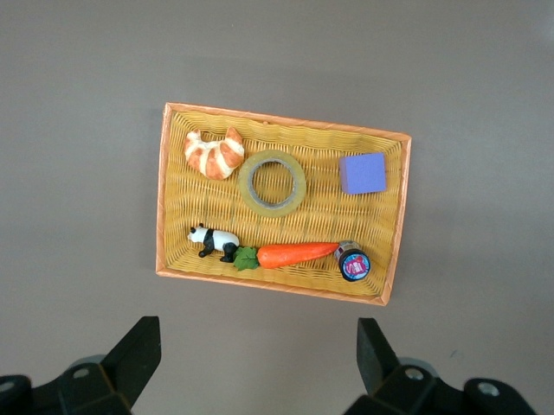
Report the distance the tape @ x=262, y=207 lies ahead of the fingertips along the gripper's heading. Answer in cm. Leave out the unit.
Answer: 40.4
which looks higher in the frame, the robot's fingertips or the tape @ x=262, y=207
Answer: the tape @ x=262, y=207
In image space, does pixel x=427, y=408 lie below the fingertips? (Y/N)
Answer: Y
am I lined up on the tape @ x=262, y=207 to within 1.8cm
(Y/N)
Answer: N
